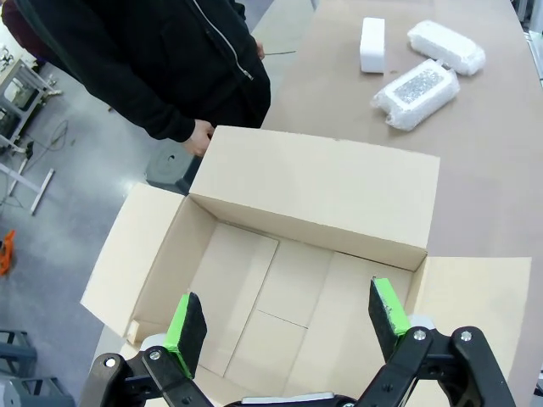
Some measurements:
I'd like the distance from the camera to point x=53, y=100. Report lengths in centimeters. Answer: It's roughly 322.5 cm from the lens.
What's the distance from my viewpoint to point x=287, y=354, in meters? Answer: I'd say 0.417 m.
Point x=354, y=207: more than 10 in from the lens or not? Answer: yes
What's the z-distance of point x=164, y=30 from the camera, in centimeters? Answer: Maybe 57.1 cm.
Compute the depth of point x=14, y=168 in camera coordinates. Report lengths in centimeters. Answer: 293.9 cm or so.
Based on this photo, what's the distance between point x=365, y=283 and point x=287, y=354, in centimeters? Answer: I'd say 15.5 cm.
